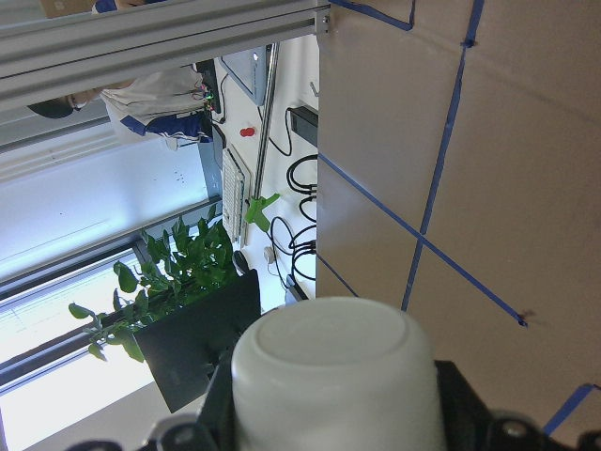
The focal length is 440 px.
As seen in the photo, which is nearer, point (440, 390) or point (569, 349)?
point (440, 390)

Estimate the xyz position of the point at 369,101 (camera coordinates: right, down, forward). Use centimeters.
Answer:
(8.6, -16.0, 56.1)

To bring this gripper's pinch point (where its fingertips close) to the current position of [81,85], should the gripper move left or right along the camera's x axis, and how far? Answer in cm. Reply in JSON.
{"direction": "left", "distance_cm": 23.2}

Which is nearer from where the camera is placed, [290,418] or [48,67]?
[290,418]

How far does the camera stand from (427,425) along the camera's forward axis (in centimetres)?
11.1

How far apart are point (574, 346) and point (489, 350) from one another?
0.125 meters

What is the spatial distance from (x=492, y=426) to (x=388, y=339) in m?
0.033

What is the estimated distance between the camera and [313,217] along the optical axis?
91.3cm

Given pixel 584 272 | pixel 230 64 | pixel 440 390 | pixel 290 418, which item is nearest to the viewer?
pixel 290 418

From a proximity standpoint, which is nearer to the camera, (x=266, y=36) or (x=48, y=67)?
(x=48, y=67)

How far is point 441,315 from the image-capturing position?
609 mm

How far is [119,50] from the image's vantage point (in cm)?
43.4

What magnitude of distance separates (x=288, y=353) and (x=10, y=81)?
16.56 inches

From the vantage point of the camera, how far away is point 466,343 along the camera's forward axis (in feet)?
1.923

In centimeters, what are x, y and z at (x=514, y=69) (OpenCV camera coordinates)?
(18.4, -13.6, 37.9)

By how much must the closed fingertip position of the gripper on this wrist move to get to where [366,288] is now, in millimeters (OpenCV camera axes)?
(101, 53, 605)

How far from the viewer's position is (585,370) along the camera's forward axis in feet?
1.440

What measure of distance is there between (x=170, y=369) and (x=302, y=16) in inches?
36.19

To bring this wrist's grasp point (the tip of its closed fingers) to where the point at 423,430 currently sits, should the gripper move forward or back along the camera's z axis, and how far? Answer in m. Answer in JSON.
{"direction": "back", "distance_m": 0.051}

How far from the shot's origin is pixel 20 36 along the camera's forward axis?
0.389 m

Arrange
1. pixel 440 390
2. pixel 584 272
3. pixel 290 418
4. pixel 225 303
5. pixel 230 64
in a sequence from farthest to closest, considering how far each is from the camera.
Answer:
pixel 225 303
pixel 230 64
pixel 584 272
pixel 440 390
pixel 290 418

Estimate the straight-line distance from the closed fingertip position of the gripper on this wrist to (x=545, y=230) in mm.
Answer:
340

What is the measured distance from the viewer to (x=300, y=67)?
80.1 cm

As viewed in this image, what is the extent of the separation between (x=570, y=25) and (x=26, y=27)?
0.463 meters

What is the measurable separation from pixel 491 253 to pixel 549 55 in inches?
8.49

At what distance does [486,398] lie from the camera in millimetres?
597

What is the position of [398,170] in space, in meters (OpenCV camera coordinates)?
(0.125, -0.071, 0.566)
